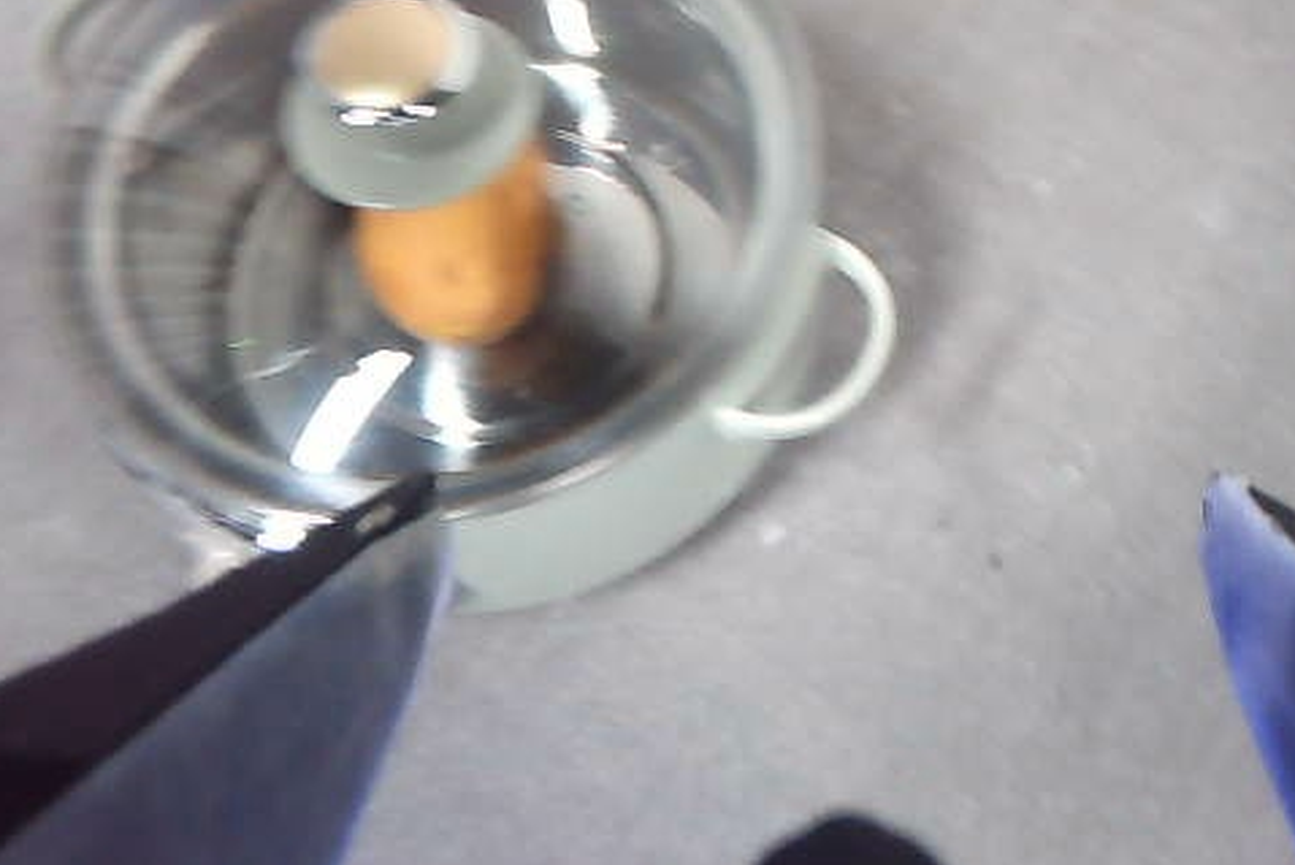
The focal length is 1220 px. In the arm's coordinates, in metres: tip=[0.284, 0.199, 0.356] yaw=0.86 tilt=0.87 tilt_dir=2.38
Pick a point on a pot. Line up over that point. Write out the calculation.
Pot: pixel (594, 530)
Going straight down, the gripper lands at: (759, 796)
Offset right in the image ≈ -0.056 m
Offset up in the image ≈ 0.067 m
Image right, in the arm's axes = (cos(yaw), sin(yaw)) = (cos(0.86), sin(0.86)) = (0.652, 0.758)
Image up, in the arm's axes = (-sin(yaw), cos(yaw)) = (-0.758, 0.652)
Move = offset right × image right + offset up × image up = -0.056 × (0.652, 0.758) + 0.067 × (-0.758, 0.652) = (-0.087, 0.001) m
Target = tip + move = (0.284, 0.199) + (-0.087, 0.001) = (0.197, 0.200) m
Length of the move = √((-0.087)² + 0.001²) = 0.087 m
Already lined up (within 0.02 m)? 0.087 ≥ 0.02, so no
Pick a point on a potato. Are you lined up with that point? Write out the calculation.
Potato: pixel (459, 258)
Going straight down, the gripper lands at: (759, 796)
Offset right in the image ≈ -0.108 m
Offset up in the image ≈ 0.153 m
Image right, in the arm's axes = (cos(yaw), sin(yaw)) = (cos(0.86), sin(0.86)) = (0.652, 0.758)
Image up, in the arm's axes = (-sin(yaw), cos(yaw)) = (-0.758, 0.652)
Move = offset right × image right + offset up × image up = -0.108 × (0.652, 0.758) + 0.153 × (-0.758, 0.652) = (-0.186, 0.018) m
Target = tip + move = (0.284, 0.199) + (-0.186, 0.018) = (0.098, 0.217) m
Length of the move = √((-0.186)² + 0.018²) = 0.187 m
Lined up (within 0.02 m)? 0.187 ≥ 0.02, so no
